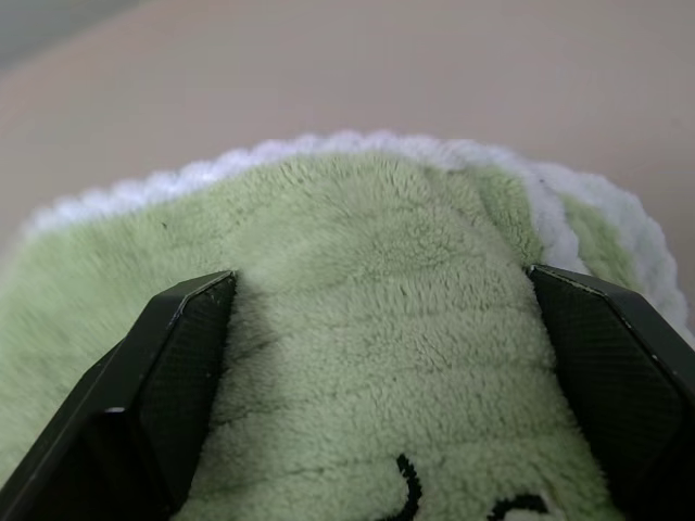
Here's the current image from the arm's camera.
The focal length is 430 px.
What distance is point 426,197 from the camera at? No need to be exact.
94 millimetres
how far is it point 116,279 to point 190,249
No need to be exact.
19 millimetres
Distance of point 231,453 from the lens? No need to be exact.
75 millimetres
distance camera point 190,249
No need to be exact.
109 millimetres
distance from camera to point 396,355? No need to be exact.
77 millimetres
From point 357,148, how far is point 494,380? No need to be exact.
61 millimetres
